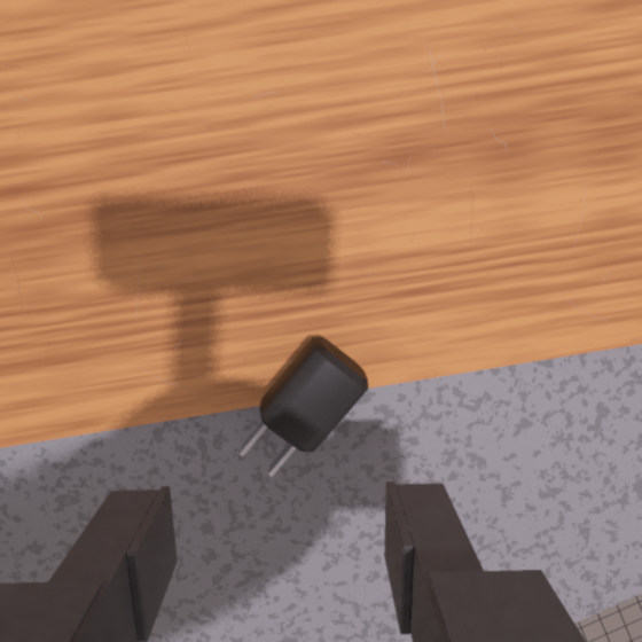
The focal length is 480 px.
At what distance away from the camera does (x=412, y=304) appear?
6.71 inches

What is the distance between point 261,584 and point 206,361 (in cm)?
9.7

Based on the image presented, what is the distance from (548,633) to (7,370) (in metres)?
0.175

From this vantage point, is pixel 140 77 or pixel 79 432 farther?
pixel 79 432

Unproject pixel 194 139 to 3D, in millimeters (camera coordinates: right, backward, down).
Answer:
(-41, -154, -59)

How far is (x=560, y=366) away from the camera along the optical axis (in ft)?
0.591

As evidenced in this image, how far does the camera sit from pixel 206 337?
0.169 meters

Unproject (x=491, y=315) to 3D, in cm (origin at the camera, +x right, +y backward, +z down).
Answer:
(6.2, -17.3, -0.2)

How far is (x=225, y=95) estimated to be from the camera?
152mm

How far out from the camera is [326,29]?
0.149 metres

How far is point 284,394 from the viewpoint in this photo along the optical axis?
0.154 meters

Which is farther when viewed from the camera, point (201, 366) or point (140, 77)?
point (201, 366)

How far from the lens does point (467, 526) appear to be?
0.193 m

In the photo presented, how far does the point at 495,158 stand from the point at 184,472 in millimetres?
159

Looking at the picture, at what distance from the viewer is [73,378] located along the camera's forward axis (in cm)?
16.9

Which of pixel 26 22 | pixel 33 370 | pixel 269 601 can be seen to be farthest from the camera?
pixel 269 601

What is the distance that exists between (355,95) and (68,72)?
0.090 metres
